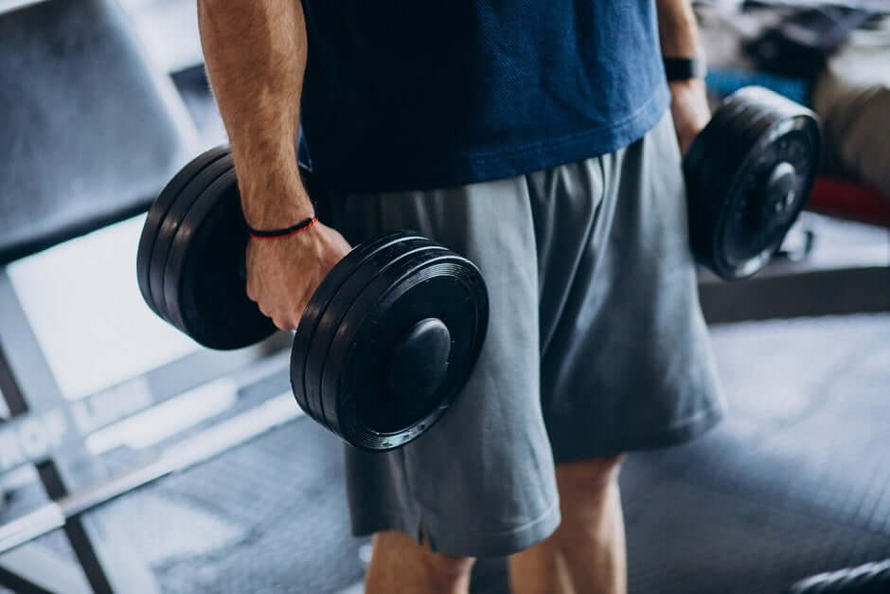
Operator: Guess how far the dumbbell end cap @ <419, 360> is from the lens. Roughly is fine.
Robot: 1.2 meters
Operator: The red braided bracelet is it farther from camera than the gray shorts? Return a boolean.
Robot: false
Operator: Is the gap between the camera and the dumbbell weight plate @ <380, 336> smaller than 2 meters? Return a boolean.
Robot: true
Operator: Tell me the distance between the dumbbell @ <344, 326> and the red braided bracelet @ <282, 231>. Roughly is fine.
Robot: 0.1 meters
